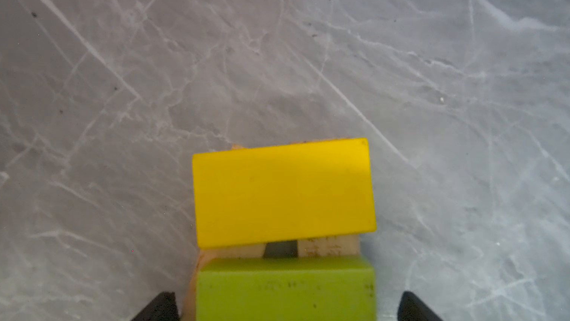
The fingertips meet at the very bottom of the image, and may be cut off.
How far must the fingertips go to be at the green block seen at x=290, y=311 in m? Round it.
Approximately 0.01 meters
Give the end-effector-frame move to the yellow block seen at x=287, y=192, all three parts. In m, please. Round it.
Right: 0.00 meters, up: 0.04 meters, forward: 0.01 meters
